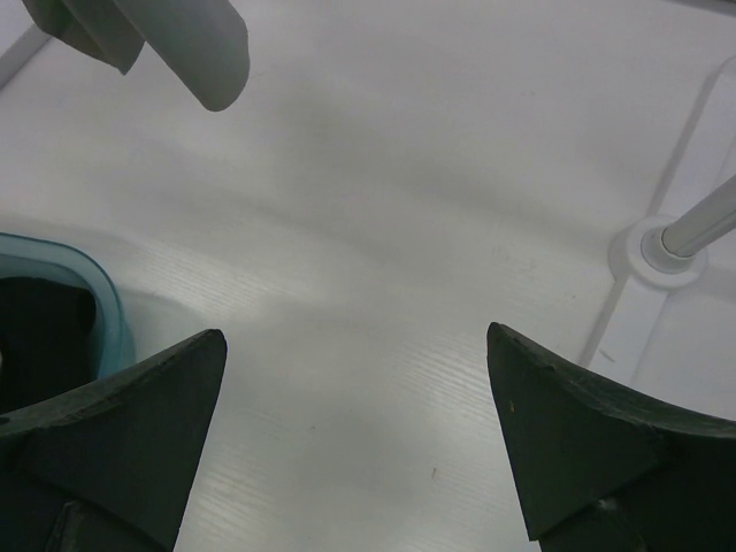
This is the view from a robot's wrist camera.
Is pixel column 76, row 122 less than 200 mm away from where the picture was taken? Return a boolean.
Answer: False
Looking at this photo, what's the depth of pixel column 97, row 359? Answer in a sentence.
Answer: Pixel column 97, row 359 is at a depth of 326 mm.
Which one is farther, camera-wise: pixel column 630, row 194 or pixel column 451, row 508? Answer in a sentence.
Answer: Of pixel column 630, row 194 and pixel column 451, row 508, the more remote from the camera is pixel column 630, row 194.
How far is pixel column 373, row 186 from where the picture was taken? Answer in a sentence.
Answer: Pixel column 373, row 186 lies at roughly 377 mm from the camera.
